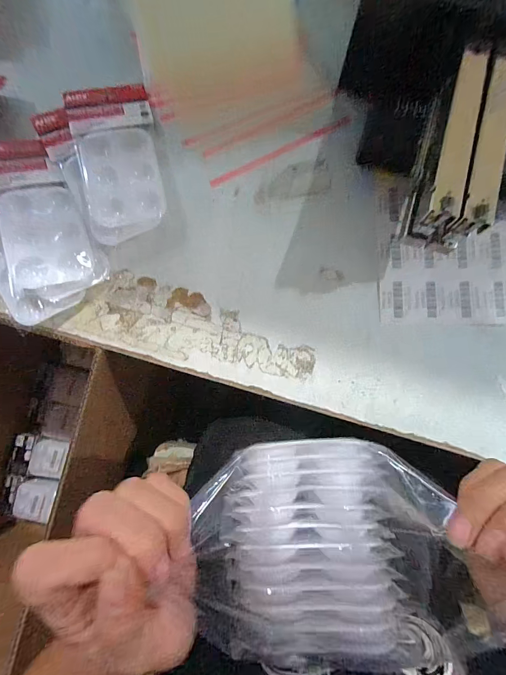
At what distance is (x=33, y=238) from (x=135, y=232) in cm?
11.1

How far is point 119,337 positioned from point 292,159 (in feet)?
1.01

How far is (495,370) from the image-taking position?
1.229 ft

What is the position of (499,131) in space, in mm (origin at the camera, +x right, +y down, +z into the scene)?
(222, -186, 290)

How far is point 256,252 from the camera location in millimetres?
397

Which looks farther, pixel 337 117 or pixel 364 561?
pixel 337 117

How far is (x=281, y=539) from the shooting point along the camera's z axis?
0.19m

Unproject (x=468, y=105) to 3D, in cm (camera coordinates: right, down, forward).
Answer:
(19.7, -21.1, 29.3)

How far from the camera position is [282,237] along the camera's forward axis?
15.60 inches

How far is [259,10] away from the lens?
0.44 meters

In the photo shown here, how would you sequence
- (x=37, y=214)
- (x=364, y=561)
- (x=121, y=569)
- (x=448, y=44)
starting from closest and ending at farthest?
(x=121, y=569) < (x=364, y=561) < (x=448, y=44) < (x=37, y=214)

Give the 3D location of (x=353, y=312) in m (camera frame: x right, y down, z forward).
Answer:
(0.121, -0.030, 0.385)

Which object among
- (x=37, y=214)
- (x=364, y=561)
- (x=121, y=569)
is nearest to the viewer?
(x=121, y=569)

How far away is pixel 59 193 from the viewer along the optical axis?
0.39 m

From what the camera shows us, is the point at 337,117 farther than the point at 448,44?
Yes

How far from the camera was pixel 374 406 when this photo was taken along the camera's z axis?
375 mm

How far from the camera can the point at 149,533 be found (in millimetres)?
141

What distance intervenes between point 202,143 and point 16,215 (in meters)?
0.24

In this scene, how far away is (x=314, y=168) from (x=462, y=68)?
162 millimetres

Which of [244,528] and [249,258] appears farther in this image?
[249,258]

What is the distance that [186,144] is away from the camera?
1.322 feet

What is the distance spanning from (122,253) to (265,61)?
32.5 cm

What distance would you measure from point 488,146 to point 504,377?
0.25 m
